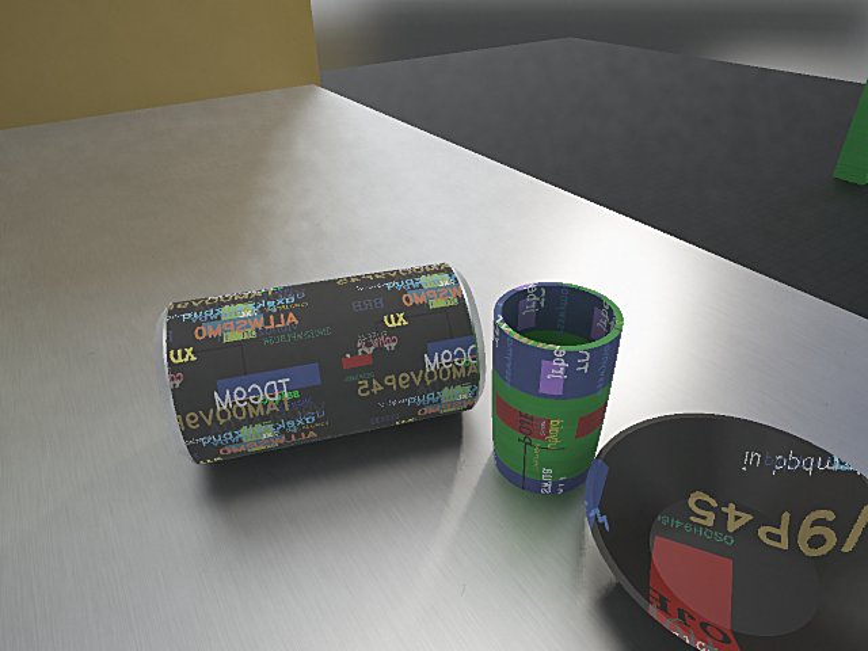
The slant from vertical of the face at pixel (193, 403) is 22°.
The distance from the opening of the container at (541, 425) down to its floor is 6.7 centimetres.
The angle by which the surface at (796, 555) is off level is 0°.
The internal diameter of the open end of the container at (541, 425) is 4.0 centimetres.
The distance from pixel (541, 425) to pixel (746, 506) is 8.2 centimetres.
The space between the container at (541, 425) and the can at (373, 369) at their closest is 0.5 centimetres.
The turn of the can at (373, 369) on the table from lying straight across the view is 15°.
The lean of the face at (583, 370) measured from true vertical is 0°.
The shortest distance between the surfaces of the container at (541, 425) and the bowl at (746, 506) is 0.5 centimetres.
